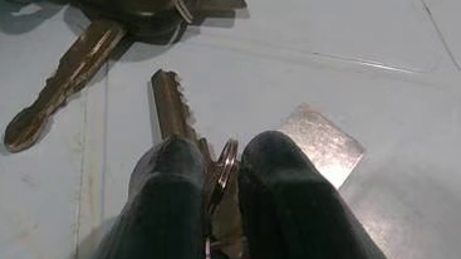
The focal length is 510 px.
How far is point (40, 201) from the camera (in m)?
0.108
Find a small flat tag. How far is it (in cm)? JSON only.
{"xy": [322, 140], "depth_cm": 12.9}
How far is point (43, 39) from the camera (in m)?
0.137
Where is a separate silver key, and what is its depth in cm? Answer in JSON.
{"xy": [171, 102], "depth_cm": 12.7}
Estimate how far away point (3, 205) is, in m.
0.106
